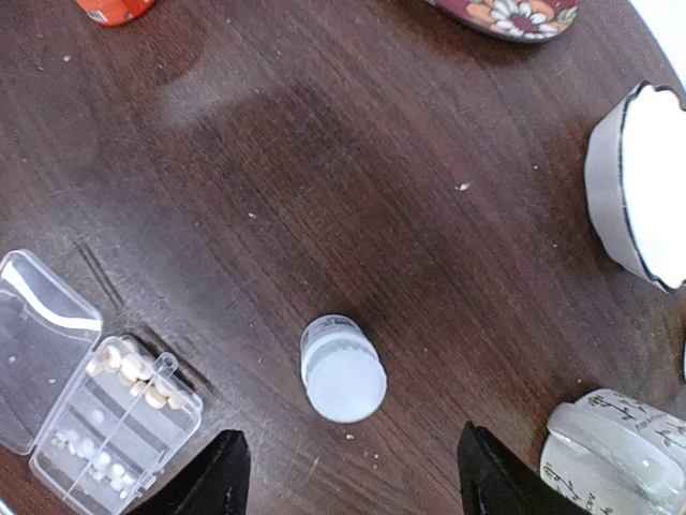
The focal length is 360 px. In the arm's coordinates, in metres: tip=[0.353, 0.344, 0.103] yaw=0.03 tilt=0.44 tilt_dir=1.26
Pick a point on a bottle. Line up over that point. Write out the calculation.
Bottle: at (118, 13)
Going straight down, the gripper lands at: (339, 405)
Offset right in the picture: about -0.119 m
Offset up in the picture: about 0.193 m
Picture right, in the arm's axes = (cos(yaw), sin(yaw)) = (cos(0.03), sin(0.03)) = (1.000, 0.030)
Picture up, in the arm's axes = (-sin(yaw), cos(yaw)) = (-0.030, 1.000)
Move = offset right * picture right + offset up * picture up = -0.119 * (1.000, 0.030) + 0.193 * (-0.030, 1.000) = (-0.125, 0.189) m
Goal = tip + move = (0.353, 0.344) + (-0.125, 0.189) = (0.228, 0.533) m
Length of the move = sqrt((-0.125)^2 + 0.189^2) = 0.227 m
Lined up already (within 0.02 m)? 0.227 >= 0.02, so no
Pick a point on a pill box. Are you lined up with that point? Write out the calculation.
Pill box: at (103, 413)
Going straight down, the gripper lands at: (339, 405)
Offset right in the picture: about -0.130 m
Offset up in the picture: about -0.034 m
Picture right, in the arm's axes = (cos(yaw), sin(yaw)) = (cos(0.03), sin(0.03)) = (1.000, 0.030)
Picture up, in the arm's axes = (-sin(yaw), cos(yaw)) = (-0.030, 1.000)
Move = offset right * picture right + offset up * picture up = -0.130 * (1.000, 0.030) + (-0.034) * (-0.030, 1.000) = (-0.129, -0.038) m
Goal = tip + move = (0.353, 0.344) + (-0.129, -0.038) = (0.224, 0.306) m
Length of the move = sqrt((-0.129)^2 + (-0.038)^2) = 0.134 m
Lined up (within 0.02 m)? 0.134 >= 0.02, so no
